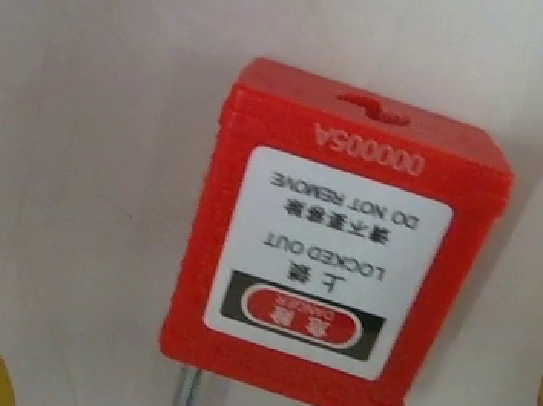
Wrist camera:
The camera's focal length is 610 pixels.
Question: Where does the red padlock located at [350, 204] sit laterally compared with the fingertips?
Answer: right: 1.0cm

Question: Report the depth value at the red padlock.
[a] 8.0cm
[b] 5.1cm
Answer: a

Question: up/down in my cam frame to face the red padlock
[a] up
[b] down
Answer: a

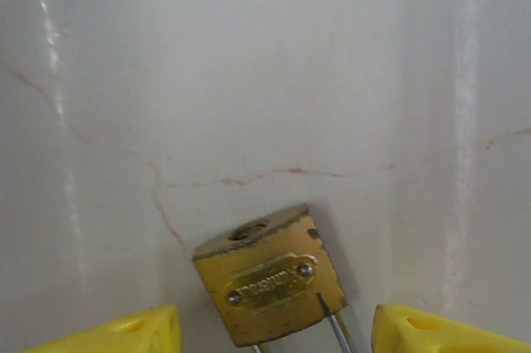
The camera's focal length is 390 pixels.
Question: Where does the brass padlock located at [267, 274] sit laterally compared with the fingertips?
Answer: left: 0.2cm

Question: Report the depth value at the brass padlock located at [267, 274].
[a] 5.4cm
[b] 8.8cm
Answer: b

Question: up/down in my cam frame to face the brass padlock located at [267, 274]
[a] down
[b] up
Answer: b

